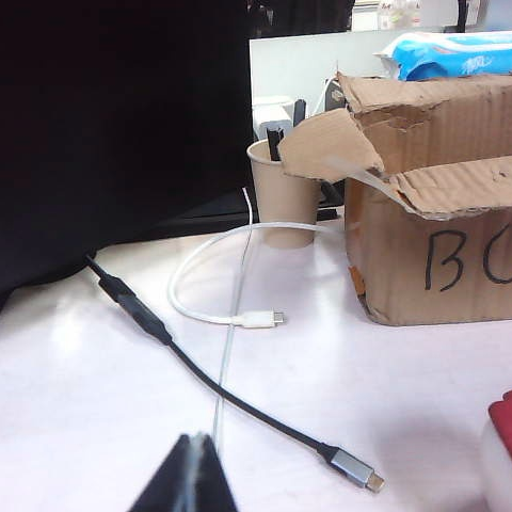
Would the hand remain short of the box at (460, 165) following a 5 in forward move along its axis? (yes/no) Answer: Yes
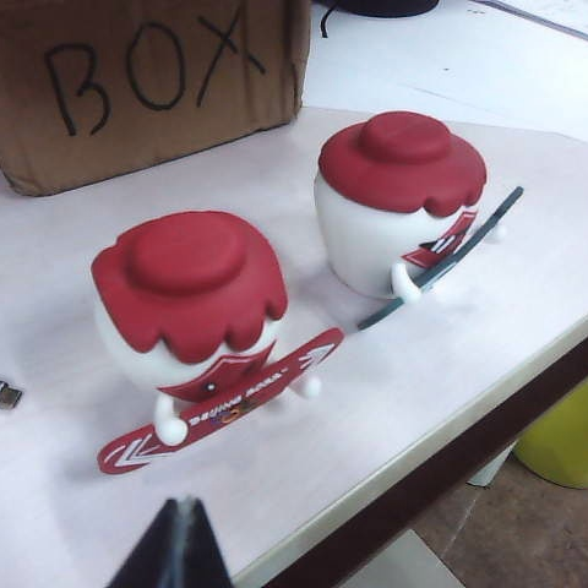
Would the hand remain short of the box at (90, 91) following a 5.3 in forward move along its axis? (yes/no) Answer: Yes
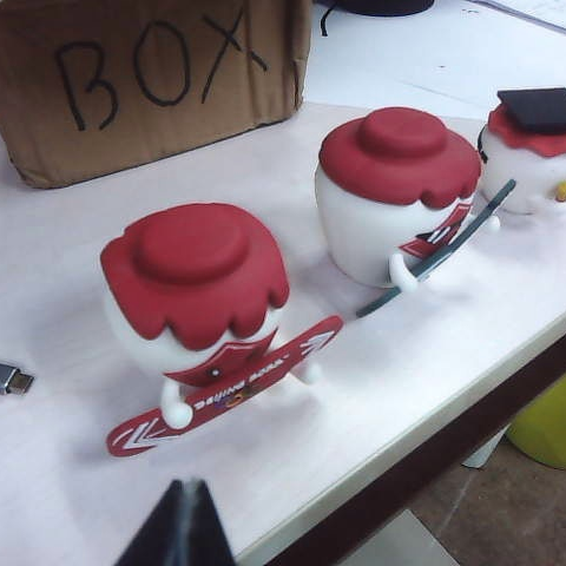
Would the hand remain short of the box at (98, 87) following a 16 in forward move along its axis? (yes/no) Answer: No
